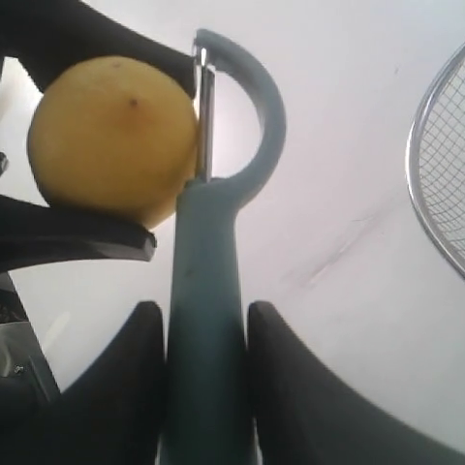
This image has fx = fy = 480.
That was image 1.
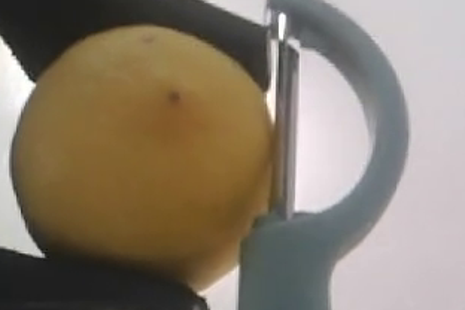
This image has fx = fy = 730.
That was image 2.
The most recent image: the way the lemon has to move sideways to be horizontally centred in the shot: right.
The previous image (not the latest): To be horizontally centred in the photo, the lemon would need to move right.
